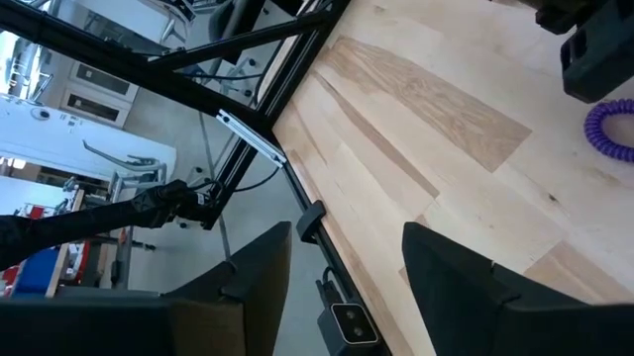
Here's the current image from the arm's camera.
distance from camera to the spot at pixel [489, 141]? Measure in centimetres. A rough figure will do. 29 centimetres
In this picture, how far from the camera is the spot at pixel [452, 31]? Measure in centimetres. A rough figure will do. 36 centimetres
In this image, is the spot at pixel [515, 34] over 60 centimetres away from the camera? No
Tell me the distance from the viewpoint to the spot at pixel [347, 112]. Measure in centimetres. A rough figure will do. 47 centimetres
